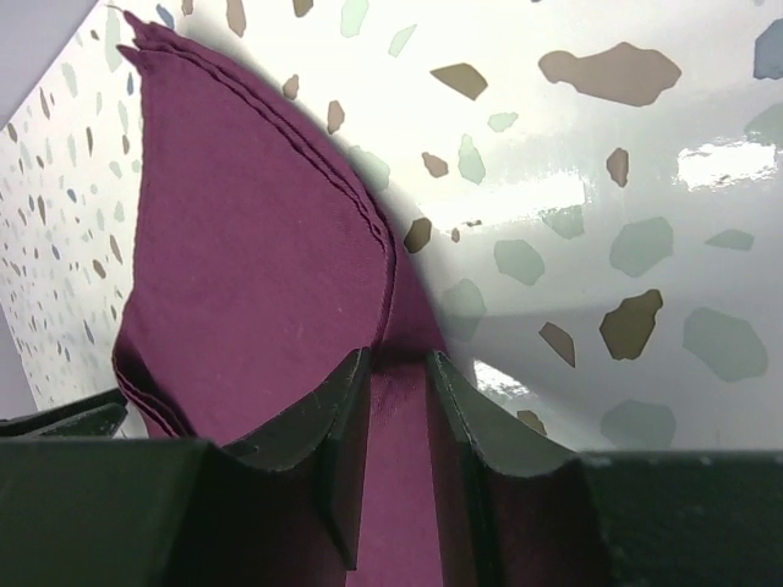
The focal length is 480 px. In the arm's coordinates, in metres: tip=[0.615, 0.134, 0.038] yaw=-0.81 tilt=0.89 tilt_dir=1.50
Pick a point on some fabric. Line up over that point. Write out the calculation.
Fabric: pixel (273, 269)
Going straight down, the gripper lands at: (417, 349)
Offset right in the image ≈ -0.080 m
Offset up in the image ≈ 0.016 m
Image right, in the arm's axes = (cos(yaw), sin(yaw)) = (cos(-0.81), sin(-0.81)) = (0.689, -0.724)
Image up, in the arm's axes = (-sin(yaw), cos(yaw)) = (0.724, 0.689)
Move = offset right * image right + offset up * image up = -0.080 * (0.689, -0.724) + 0.016 * (0.724, 0.689) = (-0.044, 0.069) m
Goal = tip + move = (0.615, 0.134) + (-0.044, 0.069) = (0.571, 0.203) m
Length of the move = sqrt((-0.044)^2 + 0.069^2) = 0.082 m
Lined up before moving (within 0.02 m)? 0.082 >= 0.02, so no
